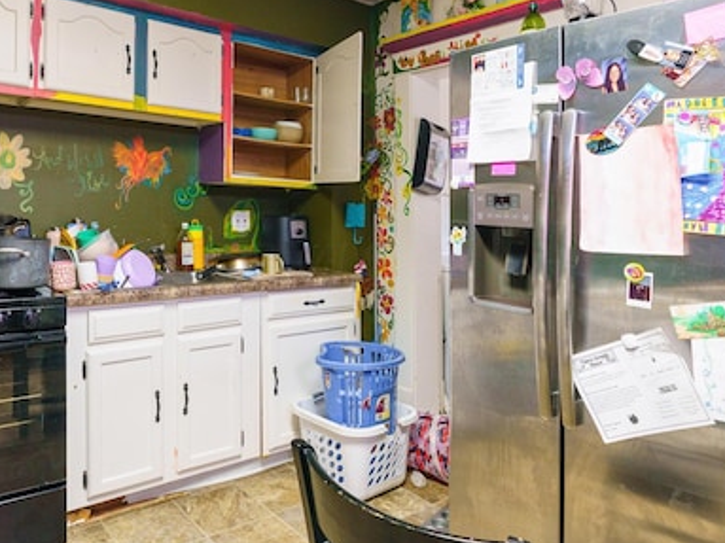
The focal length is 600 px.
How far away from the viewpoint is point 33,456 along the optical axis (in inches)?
79.8

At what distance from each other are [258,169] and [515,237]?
2.07m

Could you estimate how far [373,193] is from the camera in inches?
142

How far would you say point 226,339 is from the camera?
9.00 ft

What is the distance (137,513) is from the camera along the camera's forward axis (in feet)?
8.10

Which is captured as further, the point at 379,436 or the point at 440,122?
the point at 440,122

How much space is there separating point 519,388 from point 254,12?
94.1 inches

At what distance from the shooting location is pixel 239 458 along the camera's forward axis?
2.84m

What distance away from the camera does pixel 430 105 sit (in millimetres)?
3455

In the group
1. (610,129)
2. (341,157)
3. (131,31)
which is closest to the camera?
(610,129)

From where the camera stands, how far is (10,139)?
2.53m

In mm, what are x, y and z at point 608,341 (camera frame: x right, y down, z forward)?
(558, 161, 1507)

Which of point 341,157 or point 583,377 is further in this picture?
point 341,157

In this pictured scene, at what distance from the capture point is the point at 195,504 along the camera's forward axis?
2599 mm

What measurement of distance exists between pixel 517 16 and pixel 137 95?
1.79 meters

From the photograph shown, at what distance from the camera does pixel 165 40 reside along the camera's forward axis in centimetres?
274

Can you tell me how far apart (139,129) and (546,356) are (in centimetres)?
232

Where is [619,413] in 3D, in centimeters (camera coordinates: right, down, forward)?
(58, 32, 149)

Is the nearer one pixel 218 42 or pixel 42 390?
pixel 42 390

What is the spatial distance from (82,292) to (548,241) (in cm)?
174

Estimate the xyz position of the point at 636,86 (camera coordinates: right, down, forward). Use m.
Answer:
(0.60, -0.42, 1.45)

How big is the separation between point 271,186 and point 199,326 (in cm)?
104

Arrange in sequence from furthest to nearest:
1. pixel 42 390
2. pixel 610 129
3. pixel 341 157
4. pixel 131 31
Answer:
1. pixel 341 157
2. pixel 131 31
3. pixel 42 390
4. pixel 610 129
